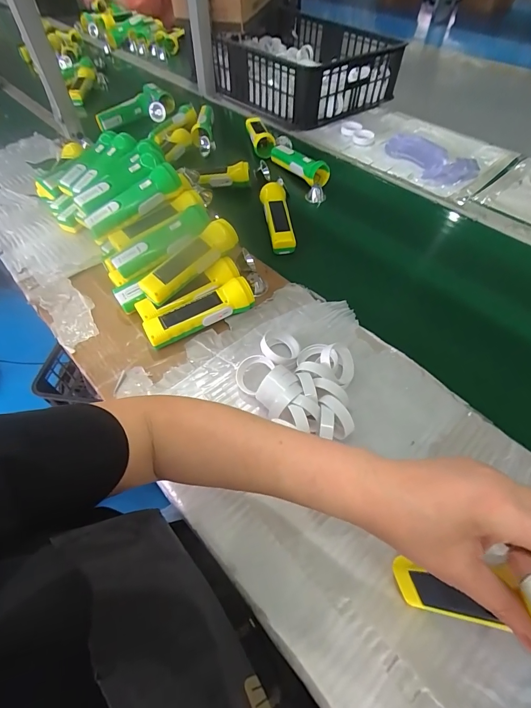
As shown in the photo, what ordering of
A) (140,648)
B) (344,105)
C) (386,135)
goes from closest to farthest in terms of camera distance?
(140,648) → (386,135) → (344,105)

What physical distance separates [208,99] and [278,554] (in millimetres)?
1239

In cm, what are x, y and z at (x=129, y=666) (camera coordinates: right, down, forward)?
(-6.1, 14.0, 15.4)

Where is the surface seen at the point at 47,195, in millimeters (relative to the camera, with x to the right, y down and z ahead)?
(-430, -313, 676)

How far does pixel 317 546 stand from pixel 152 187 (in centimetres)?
54.2

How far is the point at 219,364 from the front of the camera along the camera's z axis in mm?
480

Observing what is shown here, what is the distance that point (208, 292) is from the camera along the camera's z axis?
50.8 cm

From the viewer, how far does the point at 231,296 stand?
51.0 cm

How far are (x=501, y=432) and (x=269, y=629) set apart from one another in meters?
0.345

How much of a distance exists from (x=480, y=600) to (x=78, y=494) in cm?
26.5

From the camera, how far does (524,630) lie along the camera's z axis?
0.205 meters

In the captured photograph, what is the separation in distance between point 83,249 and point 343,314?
47.4 cm

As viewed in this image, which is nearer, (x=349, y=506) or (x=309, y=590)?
(x=349, y=506)

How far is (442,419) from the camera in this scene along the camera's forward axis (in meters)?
0.430

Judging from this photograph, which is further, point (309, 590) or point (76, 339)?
point (76, 339)

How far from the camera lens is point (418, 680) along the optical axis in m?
0.291

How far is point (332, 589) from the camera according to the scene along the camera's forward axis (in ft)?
1.075

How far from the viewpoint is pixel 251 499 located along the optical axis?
1.222 feet

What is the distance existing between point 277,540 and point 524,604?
205 mm

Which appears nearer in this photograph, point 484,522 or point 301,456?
point 484,522

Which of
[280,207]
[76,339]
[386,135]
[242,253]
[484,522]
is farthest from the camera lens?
[386,135]

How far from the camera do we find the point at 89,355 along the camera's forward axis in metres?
0.493

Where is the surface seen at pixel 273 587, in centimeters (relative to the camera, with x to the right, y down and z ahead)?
(0.8, 22.4, 33.1)
